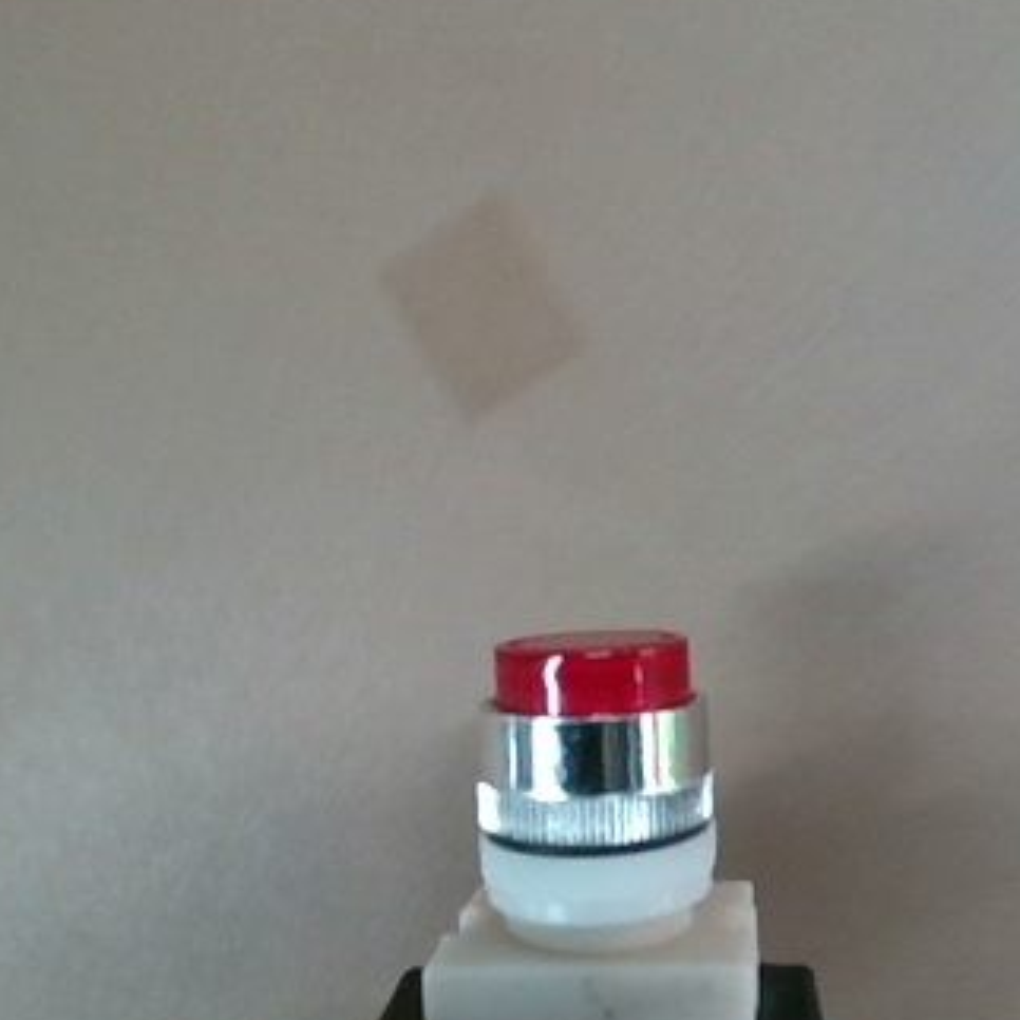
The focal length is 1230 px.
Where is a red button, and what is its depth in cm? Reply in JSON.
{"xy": [571, 673], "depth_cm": 14.1}
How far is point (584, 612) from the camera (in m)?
0.194
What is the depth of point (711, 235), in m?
0.190
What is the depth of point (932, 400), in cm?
18.7
